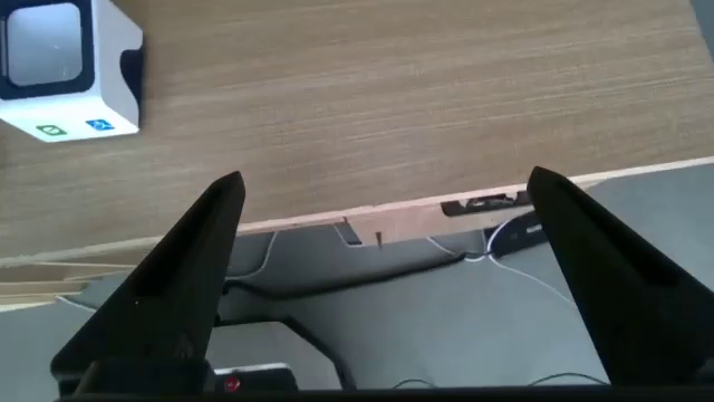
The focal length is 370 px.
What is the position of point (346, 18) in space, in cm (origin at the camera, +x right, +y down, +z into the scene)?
(-1.0, -17.7, 36.4)

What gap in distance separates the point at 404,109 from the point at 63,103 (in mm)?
289

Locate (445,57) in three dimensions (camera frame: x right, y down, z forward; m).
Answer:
(0.085, -0.133, 0.350)

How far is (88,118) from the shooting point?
31.7 centimetres

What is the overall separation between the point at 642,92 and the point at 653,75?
0.82 inches

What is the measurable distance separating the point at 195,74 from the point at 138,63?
5.4 cm

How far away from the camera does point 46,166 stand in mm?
341

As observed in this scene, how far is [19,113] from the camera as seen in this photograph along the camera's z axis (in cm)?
30.3

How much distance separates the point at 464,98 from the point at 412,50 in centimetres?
7.0

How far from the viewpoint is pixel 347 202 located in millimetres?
321

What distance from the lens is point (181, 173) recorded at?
1.092ft

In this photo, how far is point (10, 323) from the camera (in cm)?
100.7

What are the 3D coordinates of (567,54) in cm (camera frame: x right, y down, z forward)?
(19.9, -13.4, 34.5)

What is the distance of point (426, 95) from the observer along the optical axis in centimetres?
34.1

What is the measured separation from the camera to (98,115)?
1.035ft

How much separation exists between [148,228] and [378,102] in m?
0.24

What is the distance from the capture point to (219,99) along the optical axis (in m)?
0.35

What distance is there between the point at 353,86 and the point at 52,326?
45.86 inches
